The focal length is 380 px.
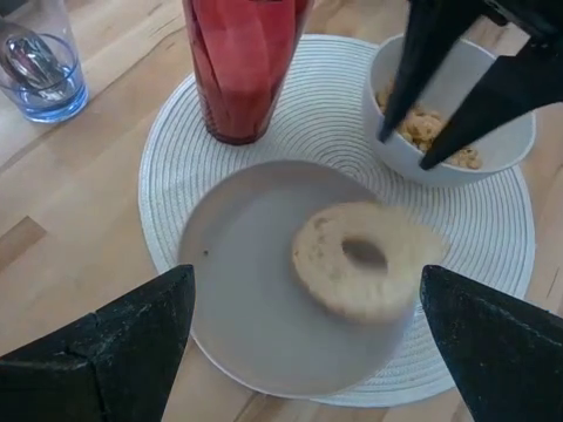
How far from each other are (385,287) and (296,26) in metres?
0.194

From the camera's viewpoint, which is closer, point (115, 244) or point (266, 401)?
point (266, 401)

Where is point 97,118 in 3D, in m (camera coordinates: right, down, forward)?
(-0.166, -0.083, 0.341)

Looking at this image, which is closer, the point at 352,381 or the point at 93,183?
the point at 352,381

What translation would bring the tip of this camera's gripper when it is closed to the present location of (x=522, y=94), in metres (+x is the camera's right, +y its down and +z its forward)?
(0.104, -0.074, 0.068)

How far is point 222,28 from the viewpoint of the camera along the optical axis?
8.90 inches

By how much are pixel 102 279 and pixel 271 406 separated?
15.6cm

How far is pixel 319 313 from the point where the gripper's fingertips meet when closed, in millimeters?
196

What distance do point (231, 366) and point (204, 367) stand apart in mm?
21

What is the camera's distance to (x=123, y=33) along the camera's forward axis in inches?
15.25

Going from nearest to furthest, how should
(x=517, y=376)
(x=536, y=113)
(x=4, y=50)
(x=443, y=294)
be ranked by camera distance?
(x=517, y=376), (x=443, y=294), (x=4, y=50), (x=536, y=113)

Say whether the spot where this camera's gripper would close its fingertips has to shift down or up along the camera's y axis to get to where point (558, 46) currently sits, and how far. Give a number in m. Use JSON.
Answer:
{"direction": "up", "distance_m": 0.092}

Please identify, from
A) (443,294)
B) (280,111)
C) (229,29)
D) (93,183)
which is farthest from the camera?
(280,111)

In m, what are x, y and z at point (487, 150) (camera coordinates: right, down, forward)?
(0.190, -0.056, 0.353)

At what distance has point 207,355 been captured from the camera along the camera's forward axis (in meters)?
0.261

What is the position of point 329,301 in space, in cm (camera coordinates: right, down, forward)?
(3.5, 6.8, 28.3)

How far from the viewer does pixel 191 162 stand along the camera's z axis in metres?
0.335

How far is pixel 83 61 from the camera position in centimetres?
36.5

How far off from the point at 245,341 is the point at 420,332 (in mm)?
141

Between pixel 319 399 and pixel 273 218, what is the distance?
0.469 feet

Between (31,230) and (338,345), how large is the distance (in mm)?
253

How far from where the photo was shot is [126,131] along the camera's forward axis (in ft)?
1.115

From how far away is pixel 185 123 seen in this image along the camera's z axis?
352mm

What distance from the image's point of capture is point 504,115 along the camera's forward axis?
0.604 ft

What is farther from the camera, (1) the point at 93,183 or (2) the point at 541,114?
(2) the point at 541,114

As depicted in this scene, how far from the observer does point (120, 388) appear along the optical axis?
66 mm

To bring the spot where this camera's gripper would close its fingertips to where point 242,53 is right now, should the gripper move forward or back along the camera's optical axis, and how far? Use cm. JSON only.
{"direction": "forward", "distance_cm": 13.2}
